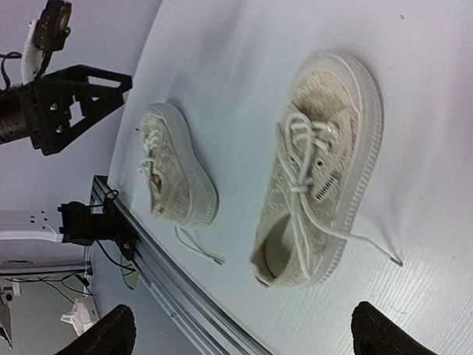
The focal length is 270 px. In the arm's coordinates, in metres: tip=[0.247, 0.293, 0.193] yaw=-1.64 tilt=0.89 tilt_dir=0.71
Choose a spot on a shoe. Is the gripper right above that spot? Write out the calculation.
Shoe: pixel (330, 129)
Where the gripper would land: (374, 253)
Error right in the image ~ -0.021 m
Error up in the image ~ 0.113 m
Image right, in the arm's axes = (cos(yaw), sin(yaw)) = (cos(-1.64), sin(-1.64)) = (-0.069, -0.998)
Image up, in the arm's axes = (-sin(yaw), cos(yaw)) = (0.998, -0.069)
Move = error right * image right + error up * image up = -0.021 * (-0.069, -0.998) + 0.113 * (0.998, -0.069) = (0.114, 0.013) m
New position = tip + move = (0.247, 0.293) + (0.114, 0.013) = (0.361, 0.306) m
Distance to move = sqrt(0.114**2 + 0.013**2) = 0.115 m
Lined up (within 0.02 m)? 0.115 >= 0.02, so no
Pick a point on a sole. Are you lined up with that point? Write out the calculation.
Sole: pixel (203, 195)
Where the gripper would land: (374, 253)
Error right in the image ~ -0.223 m
Error up in the image ~ 0.068 m
Image right, in the arm's axes = (cos(yaw), sin(yaw)) = (cos(-1.64), sin(-1.64)) = (-0.069, -0.998)
Image up, in the arm's axes = (-sin(yaw), cos(yaw)) = (0.998, -0.069)
Move = error right * image right + error up * image up = -0.223 * (-0.069, -0.998) + 0.068 * (0.998, -0.069) = (0.083, 0.218) m
New position = tip + move = (0.247, 0.293) + (0.083, 0.218) = (0.330, 0.511) m
Distance to move = sqrt(0.083**2 + 0.218**2) = 0.233 m
Lined up (within 0.02 m)? 0.233 >= 0.02, so no
